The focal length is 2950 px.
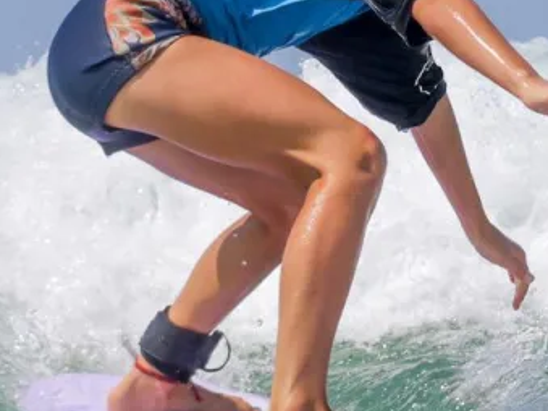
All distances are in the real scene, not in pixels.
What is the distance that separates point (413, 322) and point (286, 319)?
456 cm

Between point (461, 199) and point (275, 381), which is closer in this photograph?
point (275, 381)

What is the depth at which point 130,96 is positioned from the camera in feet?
20.3

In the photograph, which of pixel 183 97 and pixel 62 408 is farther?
pixel 62 408

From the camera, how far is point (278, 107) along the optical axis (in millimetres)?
5900

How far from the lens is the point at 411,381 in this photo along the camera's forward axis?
8.81 metres

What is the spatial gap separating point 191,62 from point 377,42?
88 centimetres

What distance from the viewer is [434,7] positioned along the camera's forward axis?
5529 mm

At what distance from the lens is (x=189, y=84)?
19.7 feet

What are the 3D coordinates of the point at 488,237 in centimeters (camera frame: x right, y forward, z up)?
(53, 722, -8)

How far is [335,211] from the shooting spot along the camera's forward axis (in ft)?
19.0

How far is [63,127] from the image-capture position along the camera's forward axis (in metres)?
14.8

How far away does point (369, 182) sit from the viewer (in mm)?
5897

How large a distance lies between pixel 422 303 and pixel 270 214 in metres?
3.82

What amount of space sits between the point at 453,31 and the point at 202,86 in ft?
2.36

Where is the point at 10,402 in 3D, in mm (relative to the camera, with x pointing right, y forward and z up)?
(-712, 8008, -530)

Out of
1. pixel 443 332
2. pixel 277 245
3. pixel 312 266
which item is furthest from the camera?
pixel 443 332

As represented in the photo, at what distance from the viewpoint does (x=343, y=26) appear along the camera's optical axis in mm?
6756

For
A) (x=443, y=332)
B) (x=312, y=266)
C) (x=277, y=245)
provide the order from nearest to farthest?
(x=312, y=266) → (x=277, y=245) → (x=443, y=332)

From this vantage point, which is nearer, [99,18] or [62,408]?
[99,18]

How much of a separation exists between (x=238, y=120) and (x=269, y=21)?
0.56m

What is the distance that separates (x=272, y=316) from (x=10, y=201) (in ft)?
10.5

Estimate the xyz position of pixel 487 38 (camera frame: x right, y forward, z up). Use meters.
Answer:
(0.39, 5.40, 0.31)
